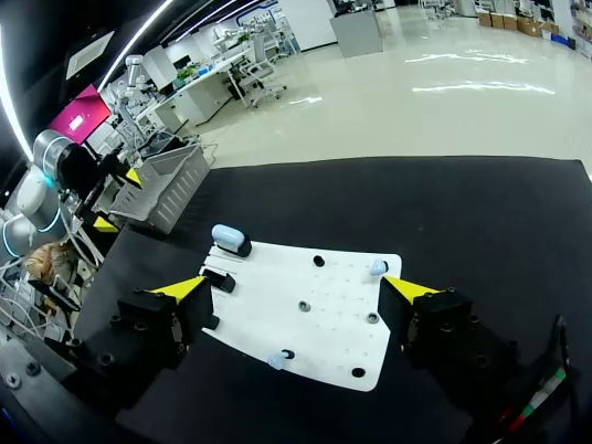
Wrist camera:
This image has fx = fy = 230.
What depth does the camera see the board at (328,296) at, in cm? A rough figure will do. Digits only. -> 26
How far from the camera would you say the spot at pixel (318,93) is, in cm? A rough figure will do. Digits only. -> 249
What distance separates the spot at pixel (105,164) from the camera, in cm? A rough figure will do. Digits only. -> 30
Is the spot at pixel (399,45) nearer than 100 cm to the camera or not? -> No
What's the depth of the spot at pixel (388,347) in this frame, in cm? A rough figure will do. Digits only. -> 20
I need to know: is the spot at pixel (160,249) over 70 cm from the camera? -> No
